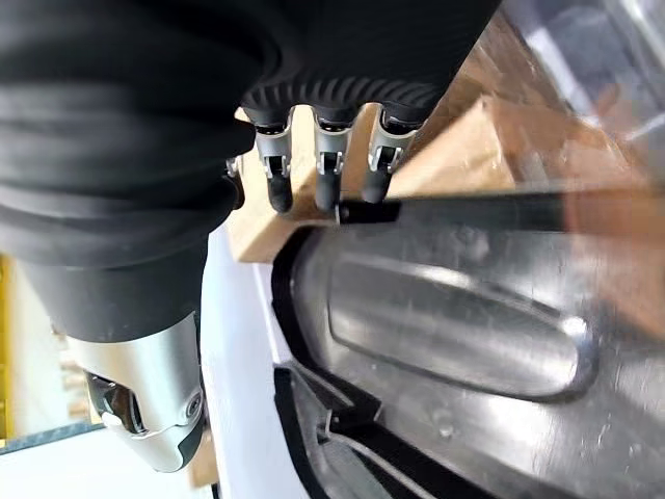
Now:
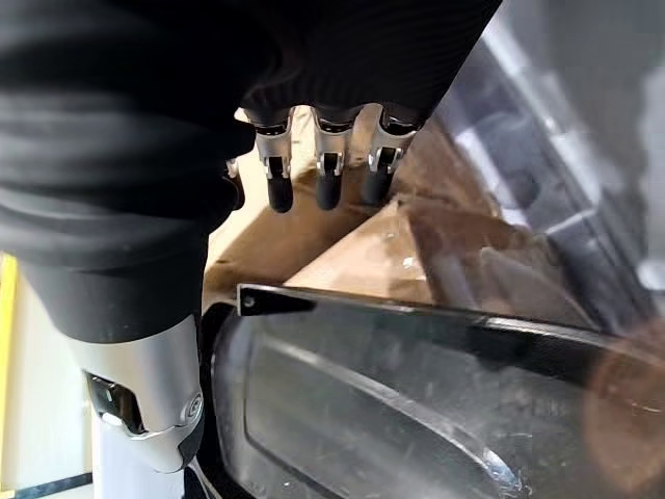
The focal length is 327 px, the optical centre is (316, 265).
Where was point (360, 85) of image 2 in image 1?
on the gripper
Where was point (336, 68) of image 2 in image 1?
on the gripper
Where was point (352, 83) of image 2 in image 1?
on the gripper
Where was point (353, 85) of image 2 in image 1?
on the gripper
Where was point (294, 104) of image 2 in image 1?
on the gripper
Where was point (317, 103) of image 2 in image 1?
on the gripper
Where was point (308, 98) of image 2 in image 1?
on the gripper
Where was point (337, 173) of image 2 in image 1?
on the gripper
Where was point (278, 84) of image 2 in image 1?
on the gripper
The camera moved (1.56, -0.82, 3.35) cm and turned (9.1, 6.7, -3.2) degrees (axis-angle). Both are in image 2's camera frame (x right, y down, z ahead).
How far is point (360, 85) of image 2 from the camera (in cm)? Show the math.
In image 1: it moves with the camera, so can't triangulate
Estimated depth ≈ 7.7 cm
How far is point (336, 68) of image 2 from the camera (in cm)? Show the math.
In image 1: it moves with the camera, so can't triangulate
Estimated depth ≈ 7.0 cm
